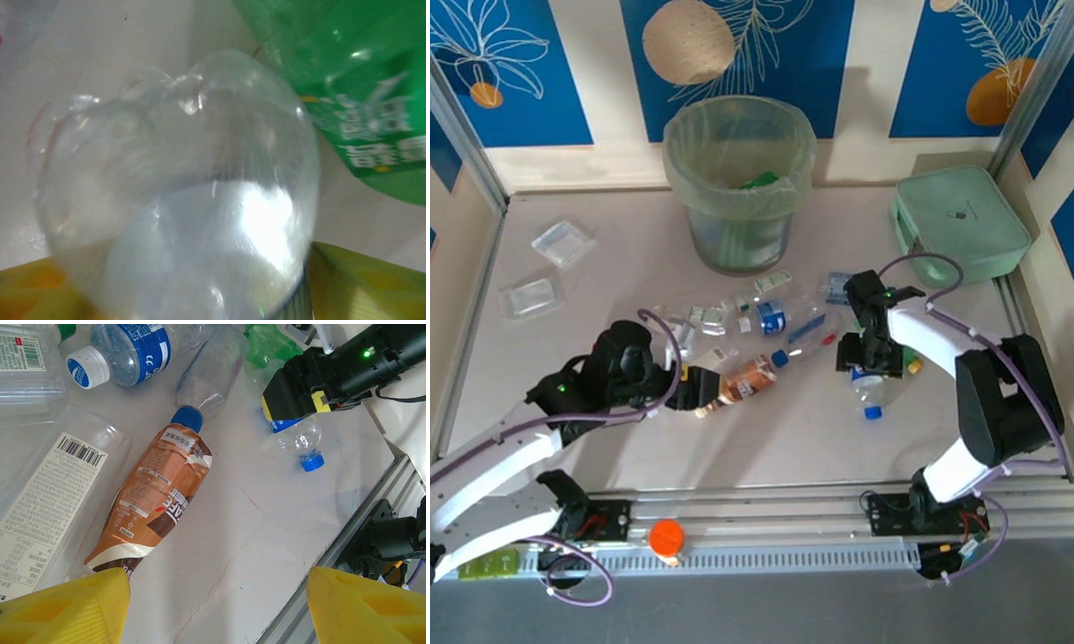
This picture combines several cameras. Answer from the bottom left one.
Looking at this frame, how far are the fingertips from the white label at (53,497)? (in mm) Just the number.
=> 126
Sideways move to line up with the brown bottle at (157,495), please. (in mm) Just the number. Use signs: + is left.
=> 46
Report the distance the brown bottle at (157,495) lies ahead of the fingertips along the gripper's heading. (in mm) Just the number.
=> 109
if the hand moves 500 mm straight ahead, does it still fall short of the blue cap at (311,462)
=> no
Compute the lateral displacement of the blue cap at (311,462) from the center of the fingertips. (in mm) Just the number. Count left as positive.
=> -138
